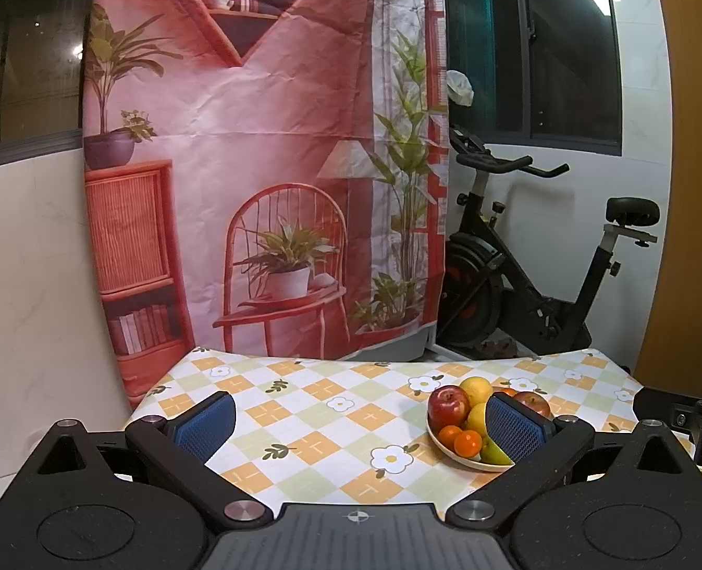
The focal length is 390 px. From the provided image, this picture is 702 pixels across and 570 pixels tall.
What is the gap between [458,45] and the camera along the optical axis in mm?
1853

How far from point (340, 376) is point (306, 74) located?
2.698 feet

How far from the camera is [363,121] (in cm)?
115.4

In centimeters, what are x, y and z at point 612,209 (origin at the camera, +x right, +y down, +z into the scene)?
(81.9, -25.0, 101.4)

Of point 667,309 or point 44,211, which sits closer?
point 667,309

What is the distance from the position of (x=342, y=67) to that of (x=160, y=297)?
0.83 metres

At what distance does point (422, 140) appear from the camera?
52.71 inches

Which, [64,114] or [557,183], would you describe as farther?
[557,183]

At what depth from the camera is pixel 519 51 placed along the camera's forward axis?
1554 mm

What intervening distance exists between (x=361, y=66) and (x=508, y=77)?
1.01 metres

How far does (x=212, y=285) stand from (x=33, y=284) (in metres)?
0.60

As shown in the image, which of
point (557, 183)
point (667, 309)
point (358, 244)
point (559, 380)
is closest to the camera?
point (559, 380)

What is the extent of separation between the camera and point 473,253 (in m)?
1.53

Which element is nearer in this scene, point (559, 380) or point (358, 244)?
point (559, 380)

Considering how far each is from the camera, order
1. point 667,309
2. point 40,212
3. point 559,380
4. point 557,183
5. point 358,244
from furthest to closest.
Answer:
1. point 557,183
2. point 358,244
3. point 40,212
4. point 667,309
5. point 559,380

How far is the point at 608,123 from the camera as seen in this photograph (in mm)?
1276

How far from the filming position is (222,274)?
97.8 centimetres

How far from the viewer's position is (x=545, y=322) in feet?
4.18

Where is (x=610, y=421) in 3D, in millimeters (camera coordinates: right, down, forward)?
(413, 213, 493)

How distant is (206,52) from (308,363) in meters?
0.78

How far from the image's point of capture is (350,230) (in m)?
1.22

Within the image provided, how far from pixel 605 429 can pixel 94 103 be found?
1158mm

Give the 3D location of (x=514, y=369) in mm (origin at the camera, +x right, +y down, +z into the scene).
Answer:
(312, 159, 689)
